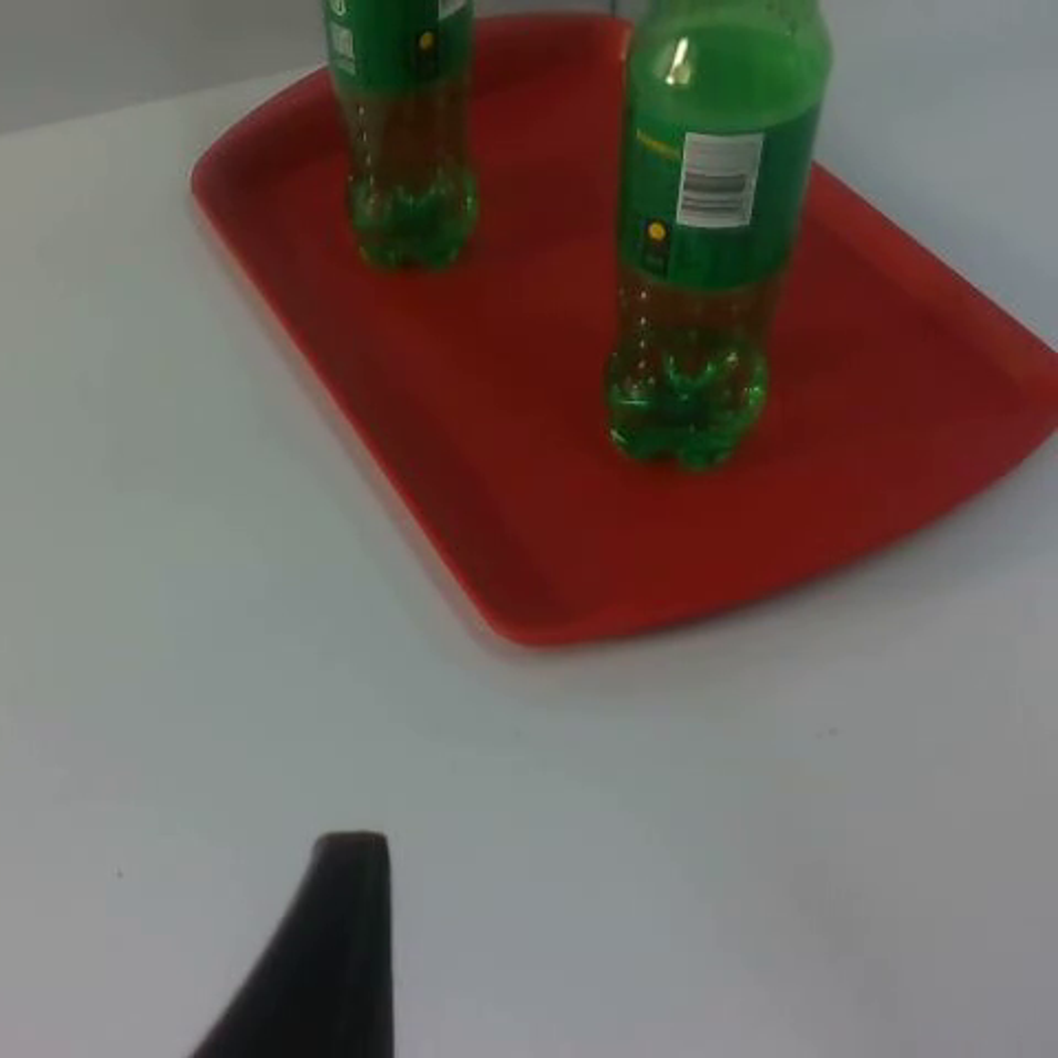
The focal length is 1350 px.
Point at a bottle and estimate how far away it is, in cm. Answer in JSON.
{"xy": [728, 76], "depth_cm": 40.5}
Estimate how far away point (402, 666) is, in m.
0.49
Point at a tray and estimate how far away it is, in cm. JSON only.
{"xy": [913, 395], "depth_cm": 54.8}
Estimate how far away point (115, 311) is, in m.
0.63
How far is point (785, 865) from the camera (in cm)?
42.7
